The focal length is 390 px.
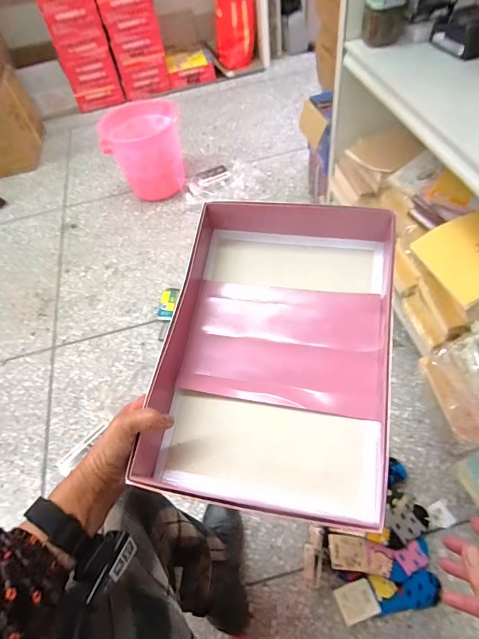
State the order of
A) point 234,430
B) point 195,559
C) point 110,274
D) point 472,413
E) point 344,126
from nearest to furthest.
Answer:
1. point 234,430
2. point 195,559
3. point 472,413
4. point 344,126
5. point 110,274

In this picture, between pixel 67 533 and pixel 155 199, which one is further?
pixel 155 199

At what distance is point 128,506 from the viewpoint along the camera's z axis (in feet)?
1.674

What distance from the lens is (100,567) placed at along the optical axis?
0.369m

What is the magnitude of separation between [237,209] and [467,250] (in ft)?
1.679

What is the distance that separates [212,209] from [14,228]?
1.581 metres

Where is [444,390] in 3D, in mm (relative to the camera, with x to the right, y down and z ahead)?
(442, 154, 831)

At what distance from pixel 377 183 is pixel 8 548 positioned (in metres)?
1.128

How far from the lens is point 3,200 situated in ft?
6.030

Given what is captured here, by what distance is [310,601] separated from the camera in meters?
0.805

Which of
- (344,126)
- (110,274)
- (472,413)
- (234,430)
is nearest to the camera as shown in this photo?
(234,430)

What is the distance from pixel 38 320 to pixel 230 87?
1776mm

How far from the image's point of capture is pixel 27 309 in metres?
1.434

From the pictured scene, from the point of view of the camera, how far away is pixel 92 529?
38.8 cm

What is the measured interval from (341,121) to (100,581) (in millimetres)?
1239

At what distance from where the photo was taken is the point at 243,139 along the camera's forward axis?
1.925 metres

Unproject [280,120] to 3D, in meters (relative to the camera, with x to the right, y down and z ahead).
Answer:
(0.213, -1.035, 2.002)

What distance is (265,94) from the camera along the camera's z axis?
218.4cm

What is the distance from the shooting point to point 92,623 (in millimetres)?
409

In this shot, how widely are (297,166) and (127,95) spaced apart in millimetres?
1208

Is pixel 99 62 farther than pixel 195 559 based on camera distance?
Yes

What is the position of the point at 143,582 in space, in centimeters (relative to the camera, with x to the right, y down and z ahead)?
(-11.0, 30.4, 44.5)

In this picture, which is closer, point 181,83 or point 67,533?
point 67,533
